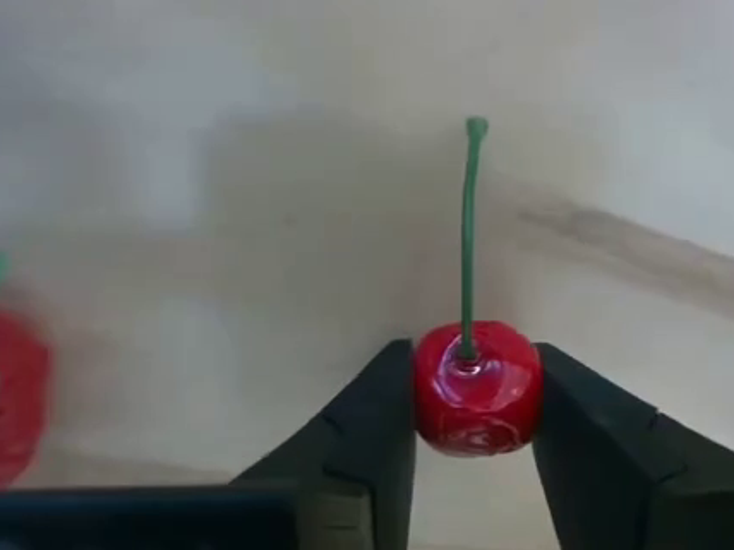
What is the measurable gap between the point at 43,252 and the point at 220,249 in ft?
0.088

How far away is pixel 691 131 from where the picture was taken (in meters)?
0.096

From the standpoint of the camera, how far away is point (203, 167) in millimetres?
92

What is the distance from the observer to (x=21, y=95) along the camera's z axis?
3.38 inches

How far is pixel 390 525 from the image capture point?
0.067 metres

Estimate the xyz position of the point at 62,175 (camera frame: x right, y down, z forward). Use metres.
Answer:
(-0.046, -0.015, 0.091)

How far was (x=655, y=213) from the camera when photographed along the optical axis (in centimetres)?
10.2

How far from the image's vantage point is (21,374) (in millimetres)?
95

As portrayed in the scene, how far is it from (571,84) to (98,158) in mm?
77

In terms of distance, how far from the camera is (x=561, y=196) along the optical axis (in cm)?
9.9

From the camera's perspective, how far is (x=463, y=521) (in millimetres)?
128

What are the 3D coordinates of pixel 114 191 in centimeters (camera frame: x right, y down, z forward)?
(-3.9, -1.3, 9.2)

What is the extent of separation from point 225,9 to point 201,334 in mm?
54

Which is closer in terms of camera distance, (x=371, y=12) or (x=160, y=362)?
(x=371, y=12)

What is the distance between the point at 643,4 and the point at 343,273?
0.068 metres

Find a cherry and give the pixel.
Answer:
(475, 388)

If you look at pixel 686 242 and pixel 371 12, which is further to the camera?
pixel 686 242
